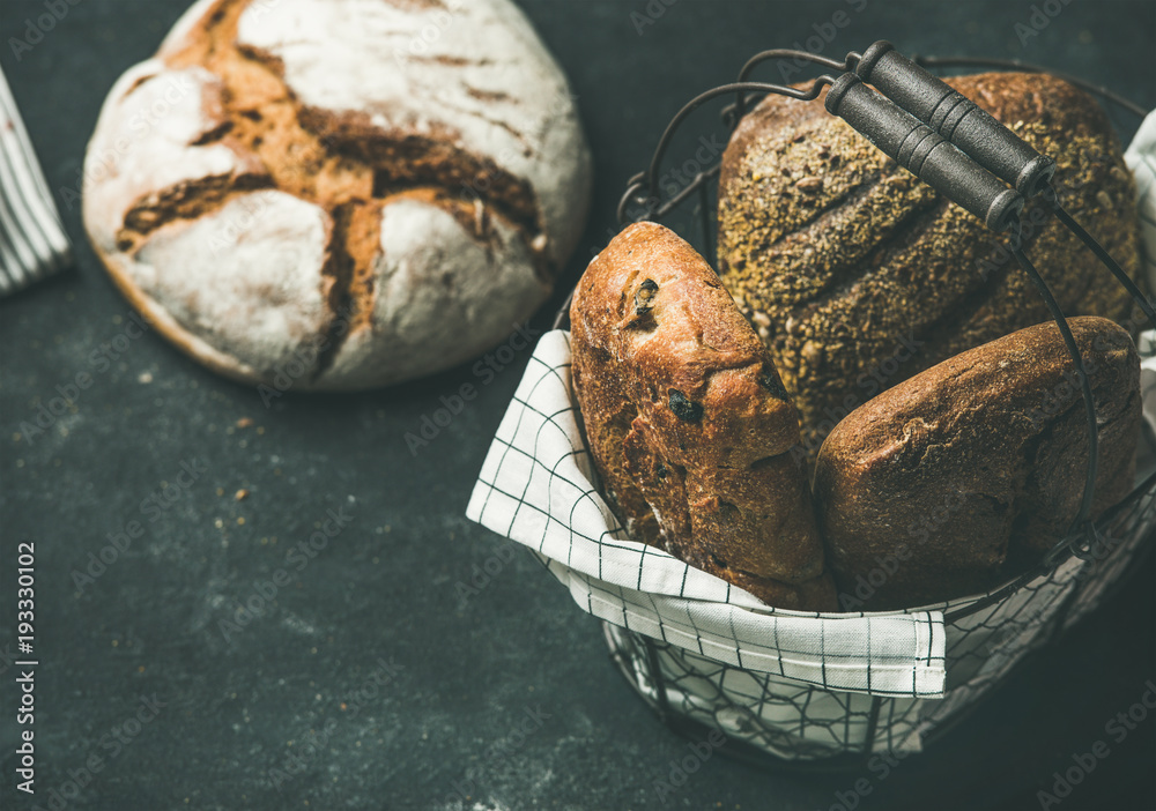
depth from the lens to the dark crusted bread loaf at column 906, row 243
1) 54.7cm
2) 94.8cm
1)
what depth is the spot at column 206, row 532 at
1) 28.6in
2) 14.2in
1)
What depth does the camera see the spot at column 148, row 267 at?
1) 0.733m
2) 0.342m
1)
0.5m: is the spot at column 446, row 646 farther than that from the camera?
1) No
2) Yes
2)
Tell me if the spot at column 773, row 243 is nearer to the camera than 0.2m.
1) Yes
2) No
2)
